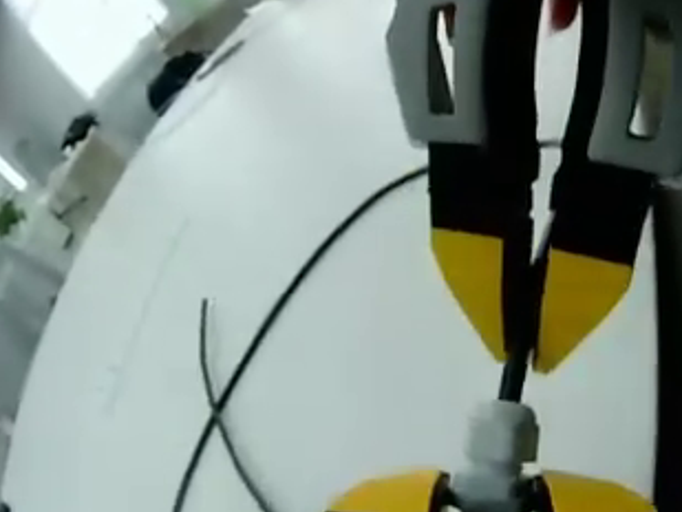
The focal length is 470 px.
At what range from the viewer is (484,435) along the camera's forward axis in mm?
107

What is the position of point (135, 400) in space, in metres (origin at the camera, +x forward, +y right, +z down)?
(0.476, -0.242, 0.154)

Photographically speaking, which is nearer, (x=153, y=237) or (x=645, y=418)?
(x=645, y=418)

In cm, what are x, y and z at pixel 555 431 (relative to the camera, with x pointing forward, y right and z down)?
(19.7, 10.0, 8.7)

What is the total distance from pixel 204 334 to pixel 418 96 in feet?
1.276

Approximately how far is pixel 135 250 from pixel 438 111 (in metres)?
0.717

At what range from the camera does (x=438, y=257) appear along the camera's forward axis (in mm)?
121

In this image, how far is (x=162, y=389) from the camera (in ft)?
1.465

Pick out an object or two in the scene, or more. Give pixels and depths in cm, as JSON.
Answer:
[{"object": "white gland", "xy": [495, 453], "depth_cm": 10.4}]

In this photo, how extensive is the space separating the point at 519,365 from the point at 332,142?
16.05 inches

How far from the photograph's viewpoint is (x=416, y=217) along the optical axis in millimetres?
344

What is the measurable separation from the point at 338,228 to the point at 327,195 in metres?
0.055

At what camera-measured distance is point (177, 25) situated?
2.510 metres

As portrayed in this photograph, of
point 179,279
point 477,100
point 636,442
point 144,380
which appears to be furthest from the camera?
point 179,279

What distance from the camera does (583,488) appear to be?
0.275ft

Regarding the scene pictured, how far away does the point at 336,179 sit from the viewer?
44.2 centimetres

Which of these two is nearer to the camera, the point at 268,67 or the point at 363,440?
the point at 363,440

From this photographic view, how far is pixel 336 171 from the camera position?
452 millimetres
